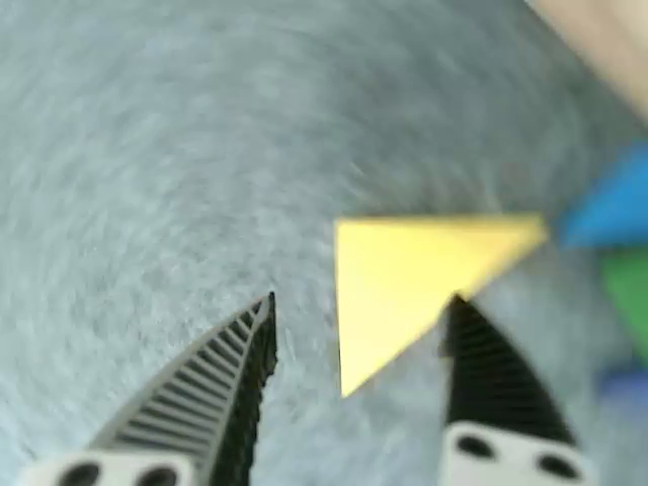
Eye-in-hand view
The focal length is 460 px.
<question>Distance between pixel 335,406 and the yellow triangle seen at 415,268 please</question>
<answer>0.065 metres</answer>
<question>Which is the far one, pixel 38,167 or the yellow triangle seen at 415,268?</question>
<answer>pixel 38,167</answer>
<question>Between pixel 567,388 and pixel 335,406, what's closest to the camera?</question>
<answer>pixel 567,388</answer>
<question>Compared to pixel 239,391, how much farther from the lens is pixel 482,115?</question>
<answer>0.062 metres</answer>
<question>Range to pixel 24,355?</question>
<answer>0.246 metres</answer>
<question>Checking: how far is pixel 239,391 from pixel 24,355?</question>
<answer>0.214 metres</answer>
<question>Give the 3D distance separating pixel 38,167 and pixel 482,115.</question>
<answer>0.210 metres</answer>
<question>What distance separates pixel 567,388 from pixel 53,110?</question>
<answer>0.250 metres</answer>
